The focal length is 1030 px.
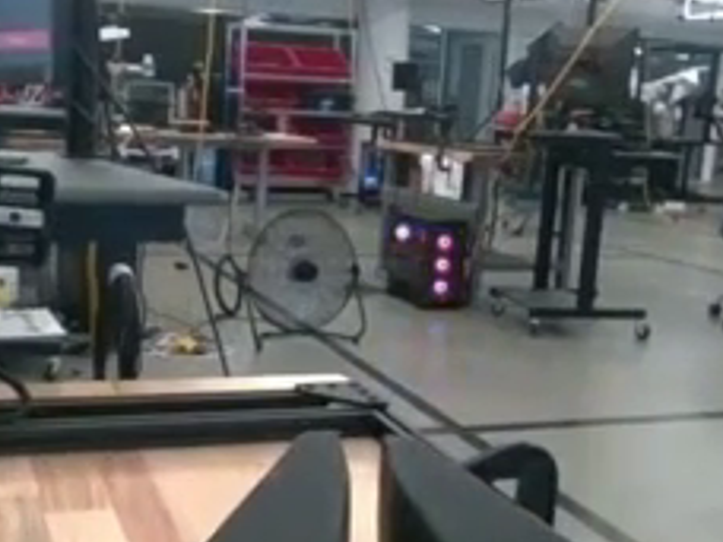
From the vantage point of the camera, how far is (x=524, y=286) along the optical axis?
17.417 ft

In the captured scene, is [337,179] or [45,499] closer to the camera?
[45,499]

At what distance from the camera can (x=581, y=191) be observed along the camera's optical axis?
5064mm

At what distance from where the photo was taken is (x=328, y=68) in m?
5.38

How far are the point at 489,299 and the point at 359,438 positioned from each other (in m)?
4.41

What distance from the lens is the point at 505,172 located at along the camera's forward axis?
16.772 feet

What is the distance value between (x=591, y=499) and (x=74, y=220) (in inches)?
87.38

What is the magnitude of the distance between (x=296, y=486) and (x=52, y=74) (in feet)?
3.13

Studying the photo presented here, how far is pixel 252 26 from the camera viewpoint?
5183 millimetres

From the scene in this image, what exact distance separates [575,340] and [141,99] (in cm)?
233.9

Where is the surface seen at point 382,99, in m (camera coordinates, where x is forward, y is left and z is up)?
(5.691, -0.097, 0.933)

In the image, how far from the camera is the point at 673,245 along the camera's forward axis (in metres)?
6.49

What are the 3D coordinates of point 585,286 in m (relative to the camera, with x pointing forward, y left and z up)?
(4.978, -1.039, -0.077)

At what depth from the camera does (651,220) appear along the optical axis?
660.5 centimetres

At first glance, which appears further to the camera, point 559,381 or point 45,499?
point 559,381

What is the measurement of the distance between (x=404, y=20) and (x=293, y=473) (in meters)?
5.74

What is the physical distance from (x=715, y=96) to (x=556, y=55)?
1298 millimetres

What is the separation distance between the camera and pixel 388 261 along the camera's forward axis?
5232 mm

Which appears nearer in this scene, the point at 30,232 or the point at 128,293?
the point at 30,232

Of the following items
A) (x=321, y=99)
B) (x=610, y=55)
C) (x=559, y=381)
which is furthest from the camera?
(x=321, y=99)

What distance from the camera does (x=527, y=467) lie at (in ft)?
2.33

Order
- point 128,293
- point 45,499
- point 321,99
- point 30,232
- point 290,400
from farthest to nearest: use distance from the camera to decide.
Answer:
point 321,99, point 128,293, point 290,400, point 45,499, point 30,232

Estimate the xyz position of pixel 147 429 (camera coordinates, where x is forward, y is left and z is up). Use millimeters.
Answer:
(766, 163, -120)
